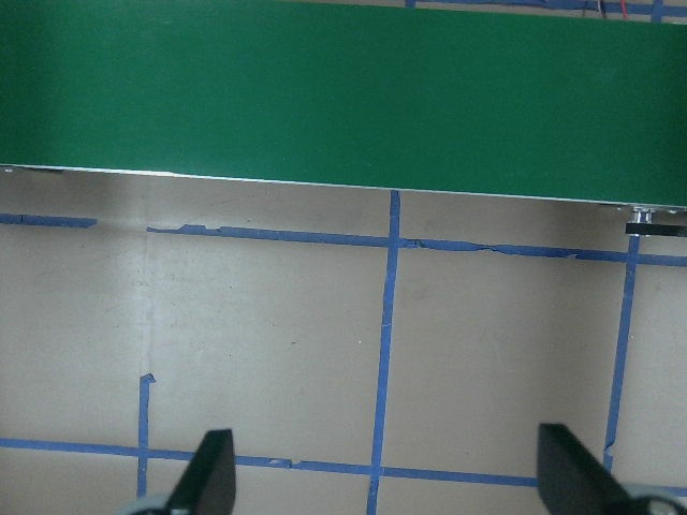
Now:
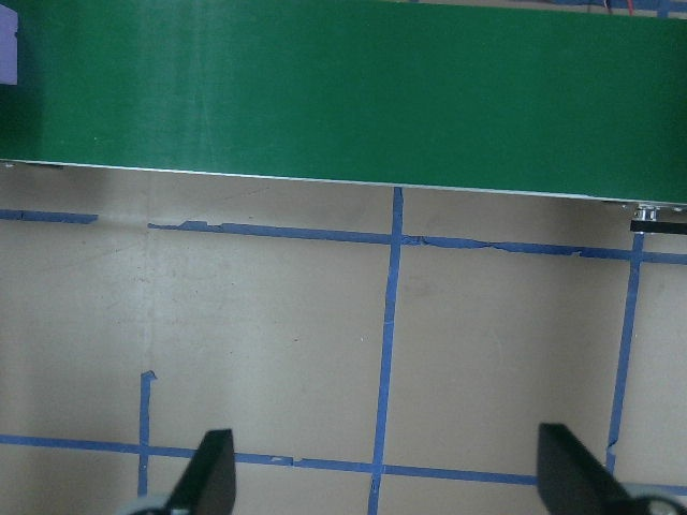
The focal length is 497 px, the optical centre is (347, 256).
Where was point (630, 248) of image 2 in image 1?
[626, 250]
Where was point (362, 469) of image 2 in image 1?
[360, 471]
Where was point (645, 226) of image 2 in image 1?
[641, 229]
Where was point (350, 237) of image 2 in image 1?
[348, 240]
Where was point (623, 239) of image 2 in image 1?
[618, 242]
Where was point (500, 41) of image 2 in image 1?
[496, 46]
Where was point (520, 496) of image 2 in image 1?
[520, 497]
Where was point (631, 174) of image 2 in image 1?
[626, 177]
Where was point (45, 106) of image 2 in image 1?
[45, 111]
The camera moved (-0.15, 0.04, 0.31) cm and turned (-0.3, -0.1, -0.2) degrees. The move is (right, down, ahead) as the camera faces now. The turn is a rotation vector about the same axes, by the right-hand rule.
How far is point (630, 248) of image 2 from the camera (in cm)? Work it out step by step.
Same point in image 1: (626, 250)
Lens distortion: small
Corrected for the turn = (626, 250) rotated by (0.3, 0.1, 0.2) degrees = (627, 248)
Disparity in x = 627 - 630 = -3 px, too small to triangulate
Depth ≈ 49.7 cm
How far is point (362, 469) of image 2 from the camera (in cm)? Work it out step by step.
Same point in image 1: (360, 471)
Lens distortion: small
Corrected for the turn = (360, 471) rotated by (0.3, 0.1, 0.2) degrees = (360, 468)
Disparity in x = 360 - 362 = -2 px, too small to triangulate
Depth ≈ 52.7 cm
